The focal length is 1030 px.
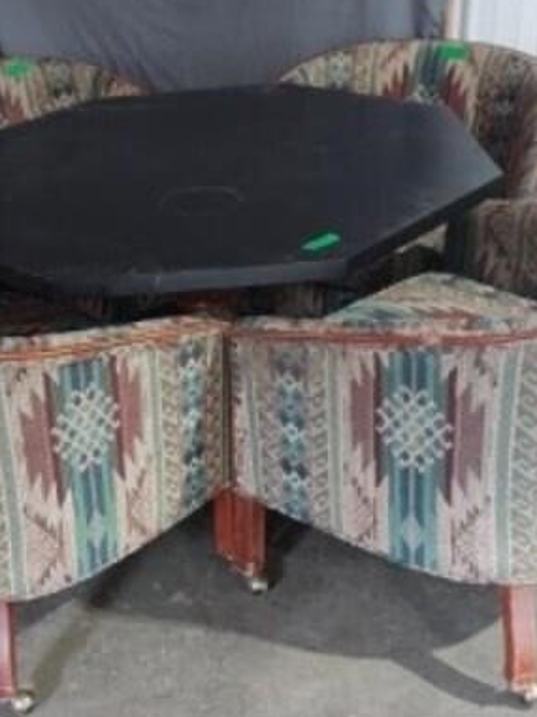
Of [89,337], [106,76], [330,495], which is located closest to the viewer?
[89,337]

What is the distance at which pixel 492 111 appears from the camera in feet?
8.16

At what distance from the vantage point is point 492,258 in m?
2.07

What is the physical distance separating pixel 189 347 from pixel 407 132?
2.78 ft

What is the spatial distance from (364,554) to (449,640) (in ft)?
0.92

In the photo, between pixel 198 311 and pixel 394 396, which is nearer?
pixel 394 396

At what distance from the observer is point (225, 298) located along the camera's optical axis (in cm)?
175

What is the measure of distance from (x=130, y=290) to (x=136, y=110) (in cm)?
96

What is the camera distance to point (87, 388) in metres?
1.37

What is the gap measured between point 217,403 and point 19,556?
1.24 ft

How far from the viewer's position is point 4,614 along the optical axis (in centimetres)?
159

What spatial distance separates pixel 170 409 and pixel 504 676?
72cm

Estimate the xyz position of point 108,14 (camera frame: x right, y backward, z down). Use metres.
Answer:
(-0.41, -2.70, -0.88)

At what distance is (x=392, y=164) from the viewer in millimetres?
1922

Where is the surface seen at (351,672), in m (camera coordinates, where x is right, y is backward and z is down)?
(0.14, -1.70, 0.53)

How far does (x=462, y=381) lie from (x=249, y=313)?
0.71 metres

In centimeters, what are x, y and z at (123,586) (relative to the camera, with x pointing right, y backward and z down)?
(-27, -190, 43)

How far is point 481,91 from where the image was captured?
2505mm

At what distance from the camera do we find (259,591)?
188cm

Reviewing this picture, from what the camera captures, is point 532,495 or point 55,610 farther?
point 55,610

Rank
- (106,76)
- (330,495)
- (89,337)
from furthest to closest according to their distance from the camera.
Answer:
(106,76) > (330,495) > (89,337)

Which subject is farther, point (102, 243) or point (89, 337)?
point (102, 243)

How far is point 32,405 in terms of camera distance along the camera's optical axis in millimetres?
1334
